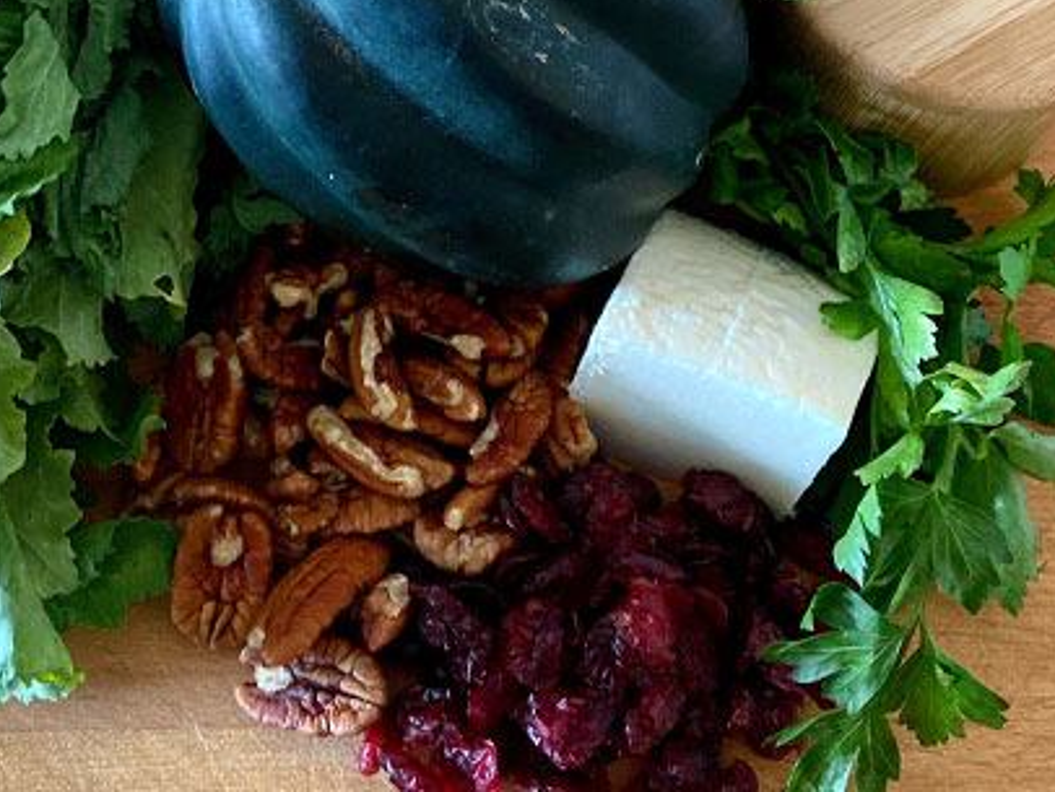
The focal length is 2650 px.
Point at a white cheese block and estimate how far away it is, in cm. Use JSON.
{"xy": [721, 364], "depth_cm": 61.6}
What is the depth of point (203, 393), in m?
0.658
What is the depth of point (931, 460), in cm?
60.5
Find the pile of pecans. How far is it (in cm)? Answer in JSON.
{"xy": [349, 460], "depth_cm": 64.7}
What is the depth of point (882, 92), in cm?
62.3
